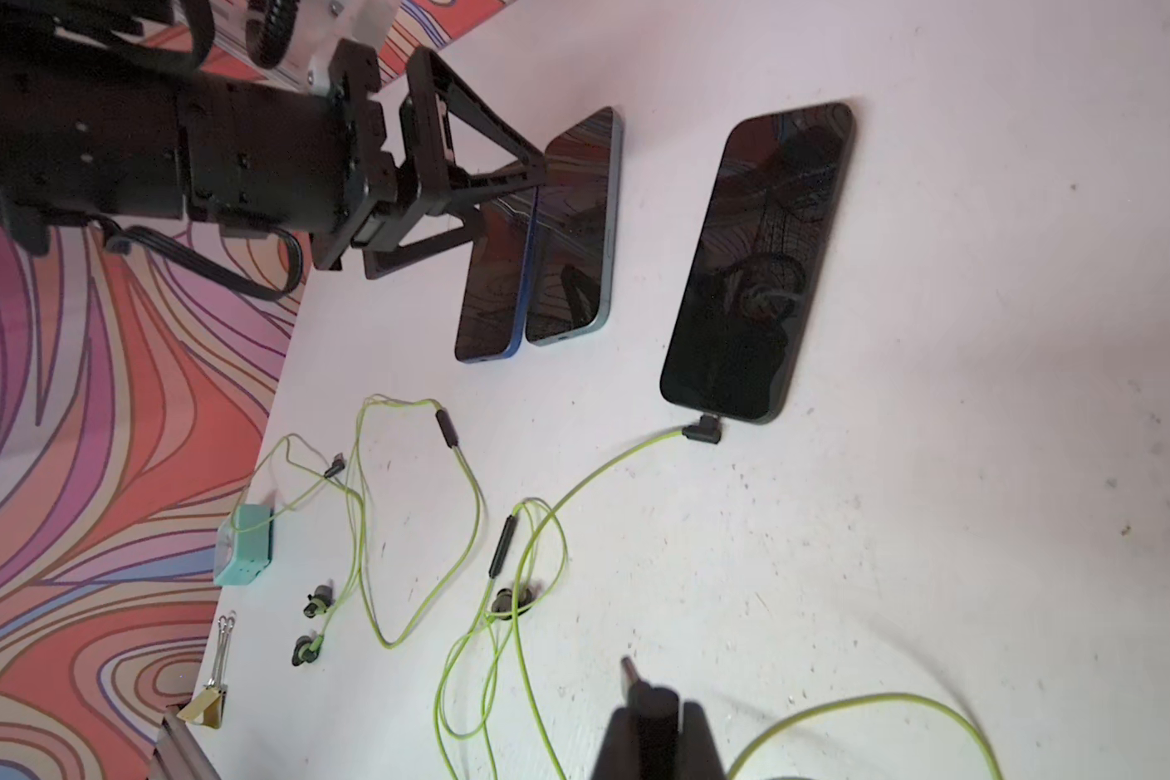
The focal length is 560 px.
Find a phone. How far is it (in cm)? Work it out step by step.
Position in the image: (771, 205)
Opposite edges: (715, 414), (800, 109)
Size in the image = √((800 - 715)² + (414 - 109)²) = 317 px
Actual size ≈ 15.3 cm
Distance from the camera = focal length × actual size / size in the image = 560 × 15.3 / 317 = 27.0 cm
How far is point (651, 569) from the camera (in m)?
0.283
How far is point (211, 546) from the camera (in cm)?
66.4
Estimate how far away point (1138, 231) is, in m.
0.193
